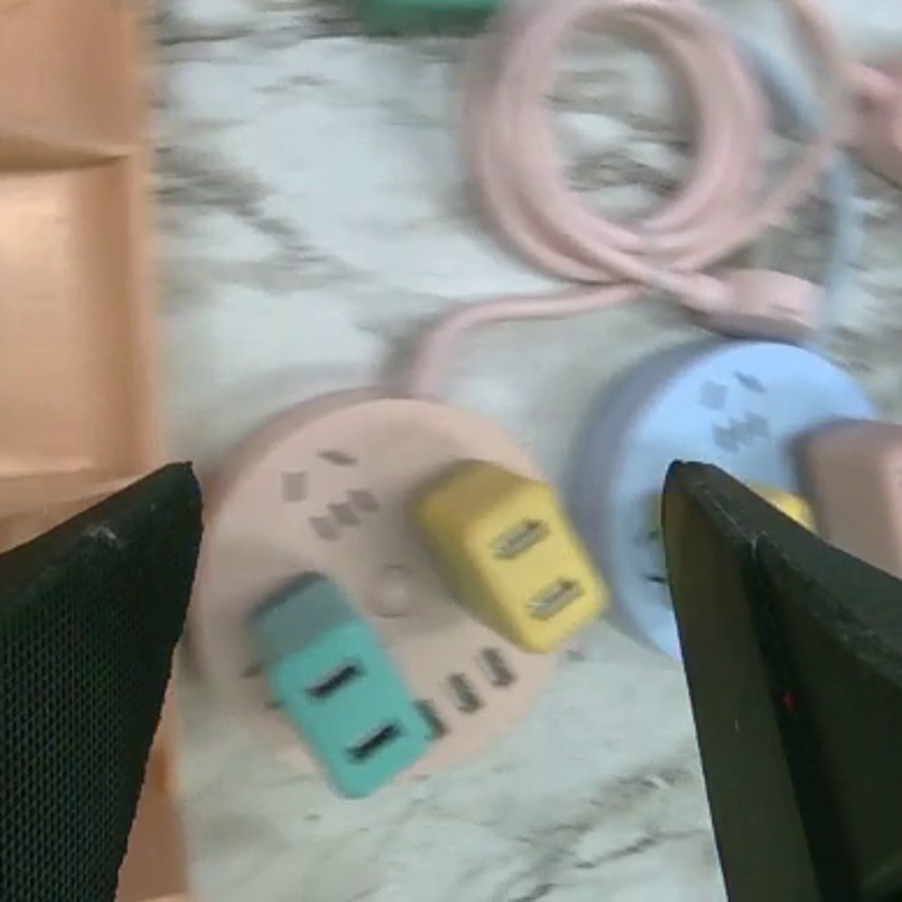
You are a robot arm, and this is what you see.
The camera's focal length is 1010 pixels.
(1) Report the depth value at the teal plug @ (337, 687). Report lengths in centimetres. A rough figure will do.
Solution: 23 centimetres, roughly.
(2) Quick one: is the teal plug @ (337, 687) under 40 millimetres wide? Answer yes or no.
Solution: Yes
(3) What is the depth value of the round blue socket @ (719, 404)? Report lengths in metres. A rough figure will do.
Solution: 0.31 metres or so.
